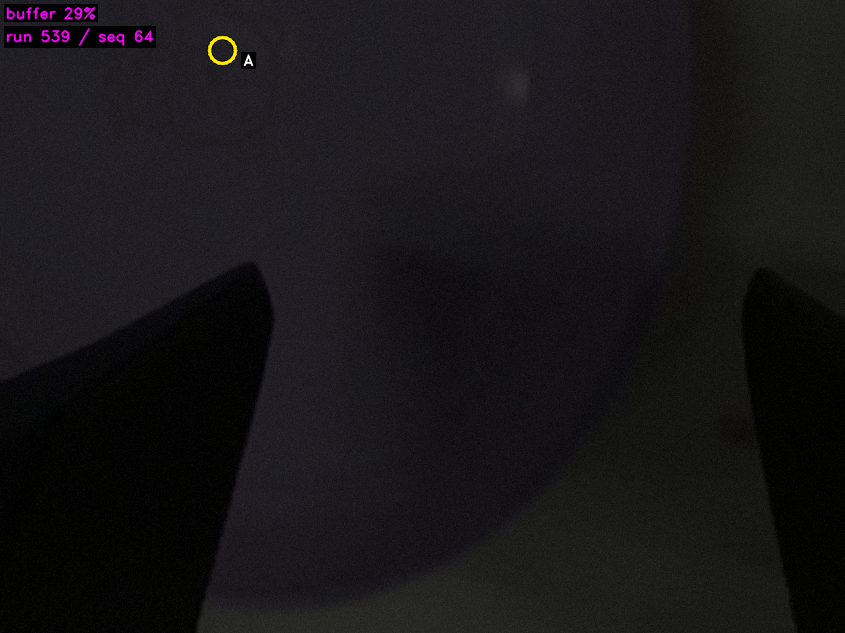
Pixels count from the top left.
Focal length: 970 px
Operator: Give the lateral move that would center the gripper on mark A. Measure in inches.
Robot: To line the gripper up with mark A, it needs to move 2.1 inches left.
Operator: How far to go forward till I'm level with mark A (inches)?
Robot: In the gripper's forward direction, the gap from the tips to mark A measures 1.9 inches.
